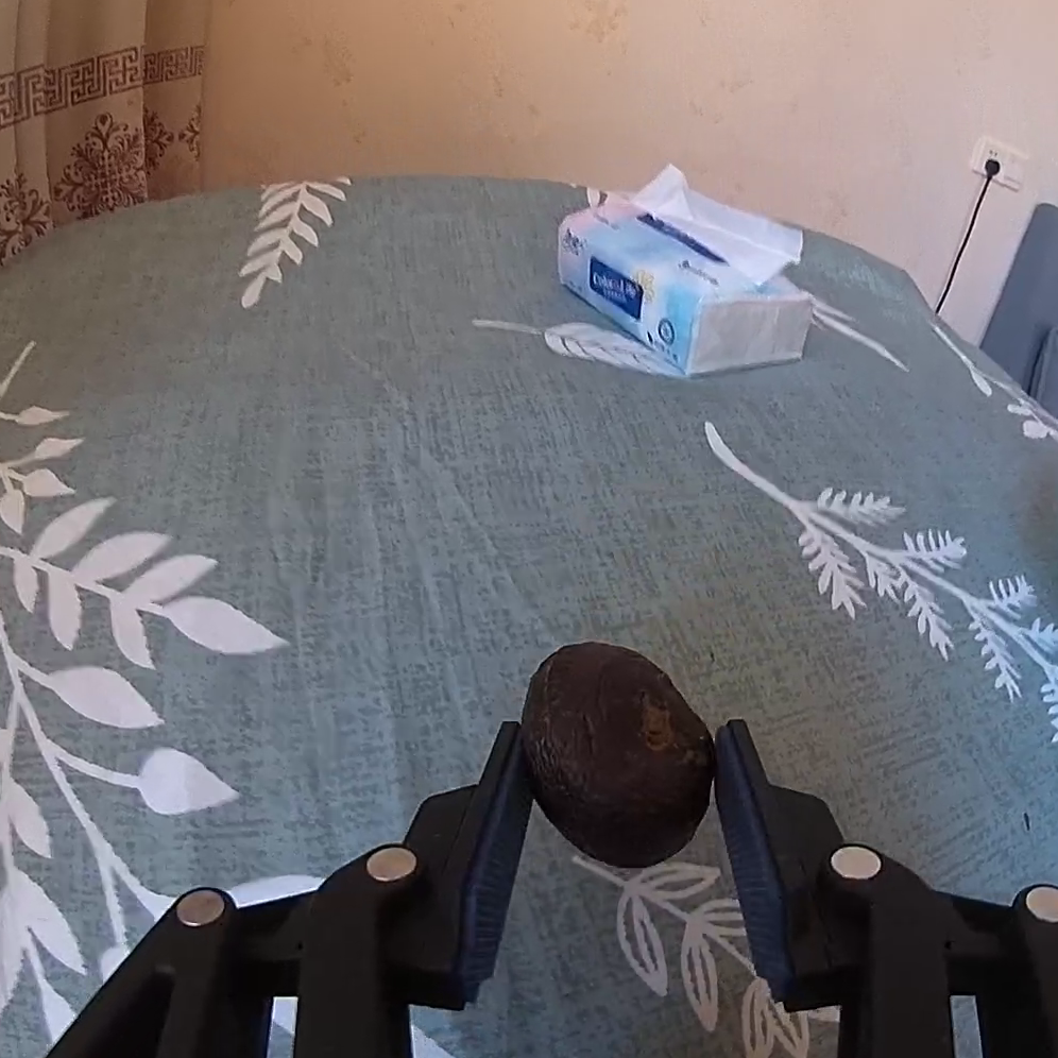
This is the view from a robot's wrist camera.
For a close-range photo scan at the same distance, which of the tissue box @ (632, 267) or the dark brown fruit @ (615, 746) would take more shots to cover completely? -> the tissue box
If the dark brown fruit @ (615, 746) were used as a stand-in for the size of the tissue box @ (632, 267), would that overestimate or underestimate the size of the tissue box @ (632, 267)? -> underestimate
